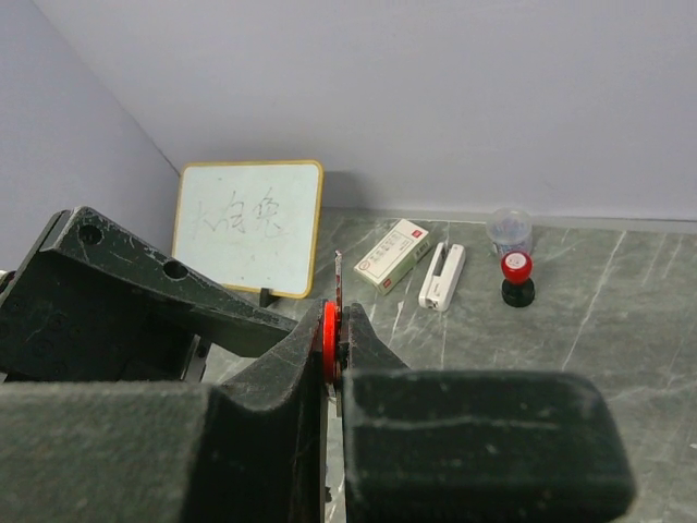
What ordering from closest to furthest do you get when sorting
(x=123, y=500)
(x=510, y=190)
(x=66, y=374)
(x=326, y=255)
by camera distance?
1. (x=123, y=500)
2. (x=66, y=374)
3. (x=510, y=190)
4. (x=326, y=255)

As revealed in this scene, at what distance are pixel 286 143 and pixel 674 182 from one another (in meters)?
0.558

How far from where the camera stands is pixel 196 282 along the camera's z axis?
0.173 meters

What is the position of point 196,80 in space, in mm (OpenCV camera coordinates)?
(-250, -279, 665)

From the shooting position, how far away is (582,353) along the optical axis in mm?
493

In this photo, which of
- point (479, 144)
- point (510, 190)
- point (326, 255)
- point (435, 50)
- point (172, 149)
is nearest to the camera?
point (435, 50)

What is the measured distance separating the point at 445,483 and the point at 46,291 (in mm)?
171

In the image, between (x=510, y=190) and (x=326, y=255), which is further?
(x=326, y=255)

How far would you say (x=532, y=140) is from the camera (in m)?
0.555

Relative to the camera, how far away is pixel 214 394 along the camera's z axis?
0.033 meters

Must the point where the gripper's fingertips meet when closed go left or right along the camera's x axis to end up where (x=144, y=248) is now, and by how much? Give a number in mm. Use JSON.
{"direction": "left", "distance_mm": 81}

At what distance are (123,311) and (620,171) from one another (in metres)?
0.589

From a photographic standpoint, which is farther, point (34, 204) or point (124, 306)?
point (34, 204)

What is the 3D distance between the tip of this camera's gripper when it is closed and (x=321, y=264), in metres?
0.566

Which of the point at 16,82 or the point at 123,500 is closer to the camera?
the point at 123,500

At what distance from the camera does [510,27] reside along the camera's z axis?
450 millimetres

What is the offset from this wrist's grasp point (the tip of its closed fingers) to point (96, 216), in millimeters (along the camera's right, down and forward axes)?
(-95, -33, 11)

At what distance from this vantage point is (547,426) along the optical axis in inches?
1.27

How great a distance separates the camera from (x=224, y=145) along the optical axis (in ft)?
2.547

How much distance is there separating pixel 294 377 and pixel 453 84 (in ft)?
1.721

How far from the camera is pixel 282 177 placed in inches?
26.67

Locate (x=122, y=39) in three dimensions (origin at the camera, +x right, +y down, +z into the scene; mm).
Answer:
(-356, -332, 644)

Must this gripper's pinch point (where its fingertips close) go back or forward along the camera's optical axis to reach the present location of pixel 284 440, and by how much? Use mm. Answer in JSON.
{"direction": "back", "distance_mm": 101}

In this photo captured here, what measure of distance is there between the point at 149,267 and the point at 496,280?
0.503m

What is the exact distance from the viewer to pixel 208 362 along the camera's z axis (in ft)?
2.169

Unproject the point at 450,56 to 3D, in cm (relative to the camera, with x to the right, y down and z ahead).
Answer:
(11.0, -23.7, 49.9)

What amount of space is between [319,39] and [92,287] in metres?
0.475
